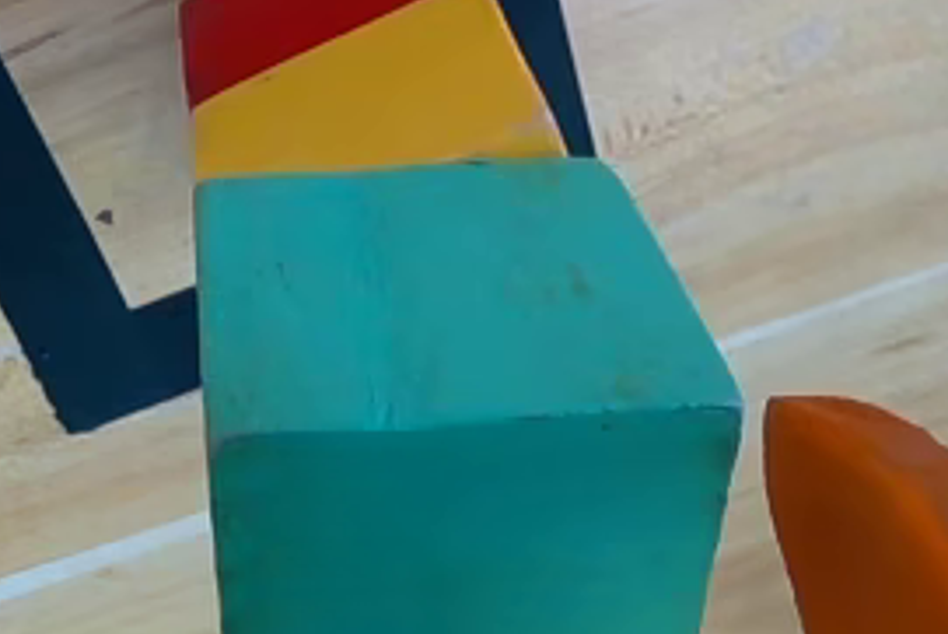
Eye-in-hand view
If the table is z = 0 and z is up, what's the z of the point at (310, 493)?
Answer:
Around 109 mm.
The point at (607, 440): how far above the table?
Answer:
Around 107 mm.
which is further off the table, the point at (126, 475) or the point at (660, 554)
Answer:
The point at (660, 554).
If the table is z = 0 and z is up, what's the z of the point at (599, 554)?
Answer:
Around 108 mm.
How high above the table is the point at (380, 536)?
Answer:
Around 109 mm.
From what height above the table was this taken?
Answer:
Around 200 mm.
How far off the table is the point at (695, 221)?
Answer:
Around 0 mm.
